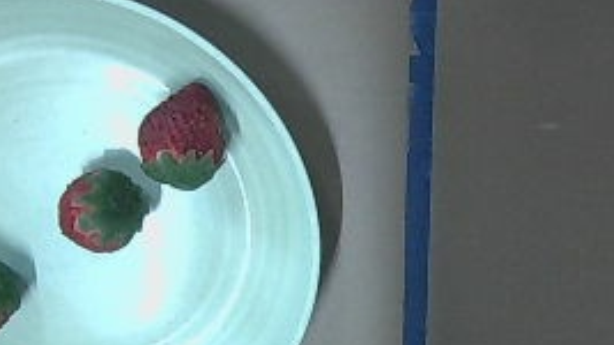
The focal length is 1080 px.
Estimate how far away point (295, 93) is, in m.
0.414
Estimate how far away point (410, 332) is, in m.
0.449
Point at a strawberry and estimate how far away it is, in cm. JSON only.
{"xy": [182, 136], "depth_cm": 38.2}
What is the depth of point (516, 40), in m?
0.407
